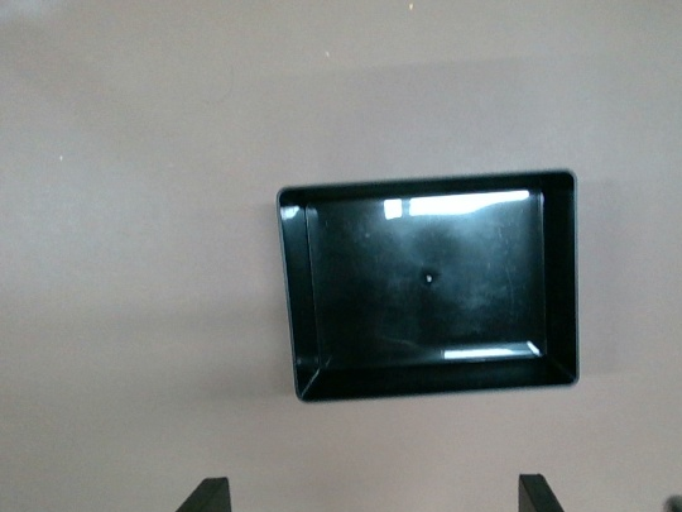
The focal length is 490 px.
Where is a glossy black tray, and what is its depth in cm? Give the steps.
Location: (431, 285)
Endpoints: (288, 295), (574, 277)
Apparent size = sqrt((574 - 288)^2 + (295 - 277)^2) = 287 px
Real size ≈ 34.1 cm
Depth = focal length * real size / apparent size = 490 * 34.1 / 287 = 58.2 cm
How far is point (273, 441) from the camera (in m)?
0.660
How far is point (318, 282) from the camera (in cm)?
62.7
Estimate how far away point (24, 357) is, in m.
0.643
